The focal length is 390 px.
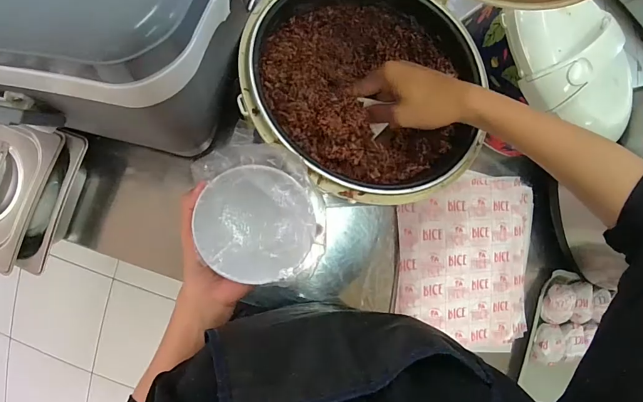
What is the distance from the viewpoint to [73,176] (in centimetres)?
37.7

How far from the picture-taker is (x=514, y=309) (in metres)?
0.595

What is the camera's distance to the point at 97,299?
121.0 cm

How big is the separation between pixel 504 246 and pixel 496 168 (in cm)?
13.6

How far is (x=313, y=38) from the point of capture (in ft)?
1.393

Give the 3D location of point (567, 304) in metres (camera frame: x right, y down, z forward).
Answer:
(0.452, 0.161, 0.578)

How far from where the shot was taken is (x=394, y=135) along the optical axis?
42.4cm

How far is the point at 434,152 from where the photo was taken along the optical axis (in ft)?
1.317

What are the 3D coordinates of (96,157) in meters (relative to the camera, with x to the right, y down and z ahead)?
(-0.315, -0.075, 0.482)

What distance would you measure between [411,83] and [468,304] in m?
0.399

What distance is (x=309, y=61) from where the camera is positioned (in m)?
0.434

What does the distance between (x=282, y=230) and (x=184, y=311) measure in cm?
12.1

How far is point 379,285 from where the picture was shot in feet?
1.791

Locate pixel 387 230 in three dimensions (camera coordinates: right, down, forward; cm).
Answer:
(9.8, 4.2, 56.6)

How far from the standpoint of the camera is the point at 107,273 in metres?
1.213
